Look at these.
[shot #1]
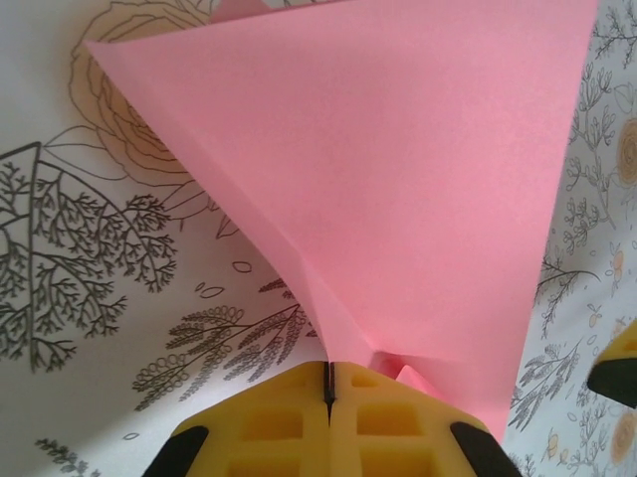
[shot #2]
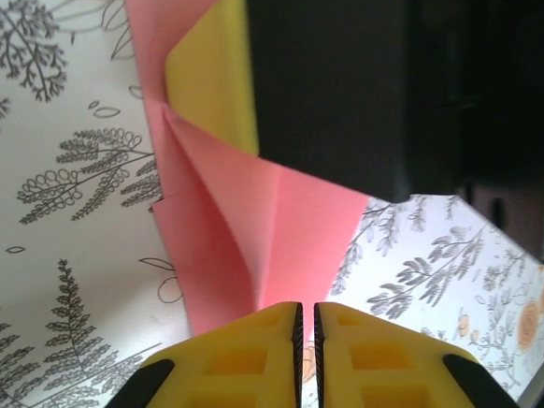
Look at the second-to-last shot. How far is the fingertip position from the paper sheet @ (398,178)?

5.1cm

